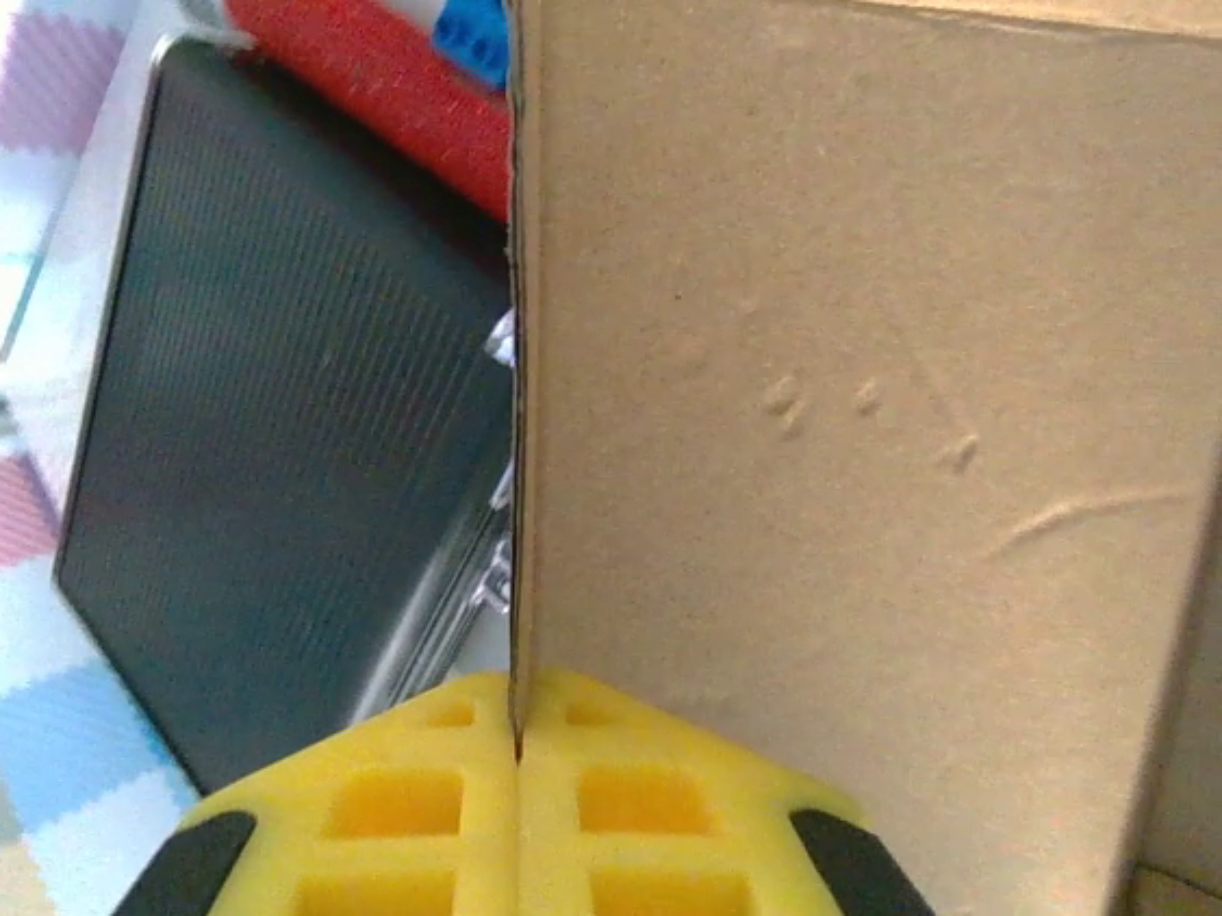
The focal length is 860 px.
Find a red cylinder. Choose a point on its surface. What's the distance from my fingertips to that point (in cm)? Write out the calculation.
Where the fingertips would meet: pixel (522, 720), depth ~ 9.3 cm
Red cylinder: pixel (376, 70), depth ~ 27.8 cm
Forward = object depth - fingertip depth = 27.8 - 9.3 = 18.5 cm
Right of the fingertips ~ -4.6 cm
Down from the fingertips ~ -14.2 cm
Distance = sqrt(forward**2 + right**2 + down**2) = sqrt(18.5**2 + (-4.6)**2 + (-14.2)**2) = 23.8 cm
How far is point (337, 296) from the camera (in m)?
0.266
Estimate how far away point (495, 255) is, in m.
0.247
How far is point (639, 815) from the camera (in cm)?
7.2
